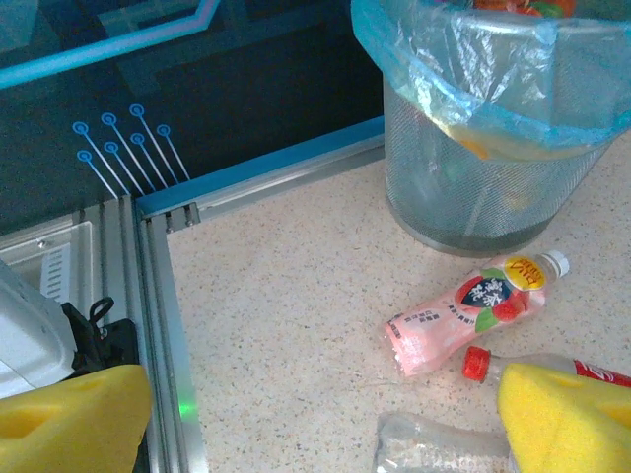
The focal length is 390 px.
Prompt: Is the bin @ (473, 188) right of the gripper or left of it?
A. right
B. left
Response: A.

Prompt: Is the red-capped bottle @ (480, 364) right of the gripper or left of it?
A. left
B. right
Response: B.

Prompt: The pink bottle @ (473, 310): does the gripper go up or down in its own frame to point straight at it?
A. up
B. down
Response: B.

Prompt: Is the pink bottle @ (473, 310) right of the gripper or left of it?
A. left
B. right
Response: B.

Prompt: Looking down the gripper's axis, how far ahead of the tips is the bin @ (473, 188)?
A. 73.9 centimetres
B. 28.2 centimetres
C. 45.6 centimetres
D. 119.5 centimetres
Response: B.

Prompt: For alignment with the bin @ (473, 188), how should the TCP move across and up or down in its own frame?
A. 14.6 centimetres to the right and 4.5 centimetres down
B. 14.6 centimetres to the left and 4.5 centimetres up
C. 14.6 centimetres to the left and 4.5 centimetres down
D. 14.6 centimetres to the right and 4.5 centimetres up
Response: A.

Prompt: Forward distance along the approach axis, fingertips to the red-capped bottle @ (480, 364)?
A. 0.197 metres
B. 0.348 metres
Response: A.

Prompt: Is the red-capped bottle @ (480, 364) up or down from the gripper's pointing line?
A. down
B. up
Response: A.

